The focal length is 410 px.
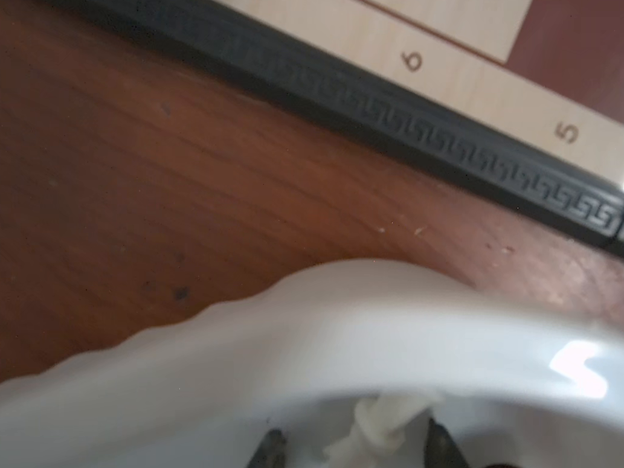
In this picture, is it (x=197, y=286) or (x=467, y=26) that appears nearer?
(x=467, y=26)

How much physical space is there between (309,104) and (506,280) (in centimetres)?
5.8

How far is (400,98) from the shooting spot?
7.3 centimetres

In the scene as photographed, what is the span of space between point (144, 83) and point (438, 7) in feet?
0.21

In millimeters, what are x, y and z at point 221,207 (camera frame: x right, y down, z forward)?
(-20, -6, 97)

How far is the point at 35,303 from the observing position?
0.11 m

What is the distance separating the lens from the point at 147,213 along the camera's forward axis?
10.0cm

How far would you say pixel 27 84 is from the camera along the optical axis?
0.10m

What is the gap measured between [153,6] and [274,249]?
51mm

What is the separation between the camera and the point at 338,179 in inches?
3.64

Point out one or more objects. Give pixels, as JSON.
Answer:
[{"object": "white tub", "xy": [165, 388]}]

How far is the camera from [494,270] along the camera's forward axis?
0.298 feet

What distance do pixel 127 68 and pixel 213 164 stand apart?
1.08 inches

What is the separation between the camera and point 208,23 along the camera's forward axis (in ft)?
0.25

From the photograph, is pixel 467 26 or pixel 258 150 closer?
pixel 467 26

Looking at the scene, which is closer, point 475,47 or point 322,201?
point 475,47

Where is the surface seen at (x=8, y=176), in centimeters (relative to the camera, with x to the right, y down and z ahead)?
(-6.9, -1.3, 10.3)

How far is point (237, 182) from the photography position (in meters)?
0.10
